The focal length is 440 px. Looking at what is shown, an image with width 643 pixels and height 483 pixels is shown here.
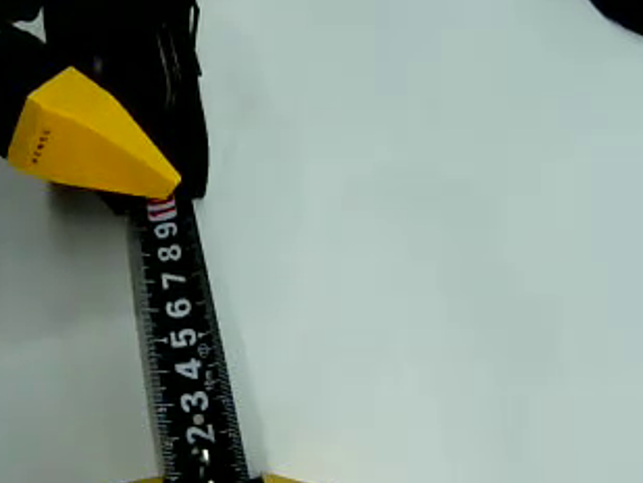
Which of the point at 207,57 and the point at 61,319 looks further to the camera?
the point at 207,57

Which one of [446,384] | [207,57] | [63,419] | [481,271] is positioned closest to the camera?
[63,419]

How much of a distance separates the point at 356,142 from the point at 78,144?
0.377ft

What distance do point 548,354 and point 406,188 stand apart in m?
0.088

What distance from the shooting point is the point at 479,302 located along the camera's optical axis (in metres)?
0.159

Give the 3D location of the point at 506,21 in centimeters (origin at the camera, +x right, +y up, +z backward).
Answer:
(13.1, 14.3, -25.0)

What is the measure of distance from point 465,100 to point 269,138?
10.2 cm

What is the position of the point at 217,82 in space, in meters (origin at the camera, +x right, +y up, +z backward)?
(-0.046, 0.075, -0.192)

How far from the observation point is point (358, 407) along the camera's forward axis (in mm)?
137

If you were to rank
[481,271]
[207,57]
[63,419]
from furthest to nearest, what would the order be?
[207,57] → [481,271] → [63,419]

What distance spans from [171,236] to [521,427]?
140 millimetres

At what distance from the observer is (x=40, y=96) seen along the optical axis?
9.3 cm

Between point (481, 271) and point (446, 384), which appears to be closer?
point (446, 384)

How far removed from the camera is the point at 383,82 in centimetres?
20.4

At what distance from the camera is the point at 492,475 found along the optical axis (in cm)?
13.2

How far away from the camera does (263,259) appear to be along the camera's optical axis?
0.510ft

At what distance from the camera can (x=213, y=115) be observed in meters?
0.183

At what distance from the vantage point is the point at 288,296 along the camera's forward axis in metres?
0.151

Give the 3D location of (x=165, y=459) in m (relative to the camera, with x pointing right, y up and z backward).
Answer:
(-0.038, -0.056, -0.098)

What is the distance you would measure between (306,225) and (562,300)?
0.113 meters

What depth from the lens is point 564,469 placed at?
0.135 metres

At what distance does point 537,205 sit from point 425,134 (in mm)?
61
